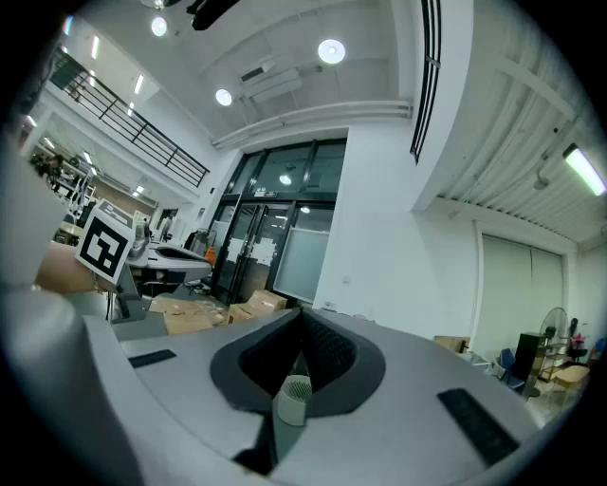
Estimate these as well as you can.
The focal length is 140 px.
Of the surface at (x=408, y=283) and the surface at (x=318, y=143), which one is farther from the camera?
The surface at (x=318, y=143).
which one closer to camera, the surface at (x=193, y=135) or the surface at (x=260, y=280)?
The surface at (x=260, y=280).
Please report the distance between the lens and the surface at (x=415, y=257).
158 cm.
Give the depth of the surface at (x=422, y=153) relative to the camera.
121 cm.
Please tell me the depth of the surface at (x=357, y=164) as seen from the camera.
226 cm.
